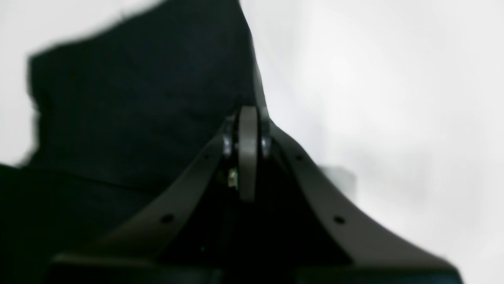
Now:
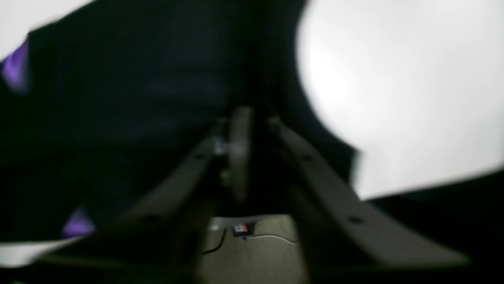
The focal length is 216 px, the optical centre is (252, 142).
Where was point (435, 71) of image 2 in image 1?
out of view
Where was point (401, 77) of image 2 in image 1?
out of view
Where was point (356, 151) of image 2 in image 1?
out of view
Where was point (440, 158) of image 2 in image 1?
out of view
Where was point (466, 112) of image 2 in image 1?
out of view
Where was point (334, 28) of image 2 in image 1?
out of view
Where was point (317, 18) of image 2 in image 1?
out of view
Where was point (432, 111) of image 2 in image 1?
out of view
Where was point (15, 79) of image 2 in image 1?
out of view
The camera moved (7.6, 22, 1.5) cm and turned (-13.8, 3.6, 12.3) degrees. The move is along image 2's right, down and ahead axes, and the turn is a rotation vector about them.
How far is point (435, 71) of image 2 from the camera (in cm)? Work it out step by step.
Same point in image 1: out of view, so can't triangulate
Estimated depth: about 15.5 cm
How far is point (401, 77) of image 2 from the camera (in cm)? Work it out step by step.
Same point in image 1: out of view, so can't triangulate
Estimated depth: about 15.8 cm
